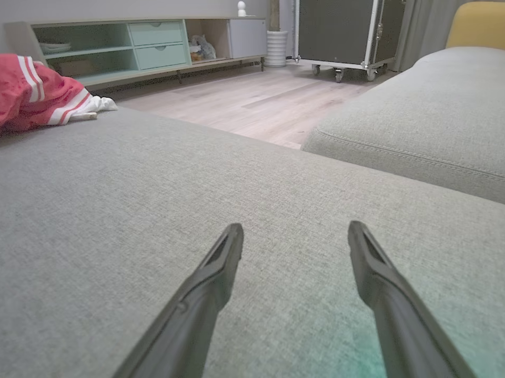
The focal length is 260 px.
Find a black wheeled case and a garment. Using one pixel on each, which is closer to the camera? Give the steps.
Black wheeled case: pixel (344, 31), depth ≈ 216.6 cm
Garment: pixel (18, 94), depth ≈ 26.1 cm
Comparison: 26.1 < 216.6
Closer: garment
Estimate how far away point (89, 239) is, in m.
0.145
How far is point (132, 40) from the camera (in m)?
1.705
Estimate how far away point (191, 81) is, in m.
2.375
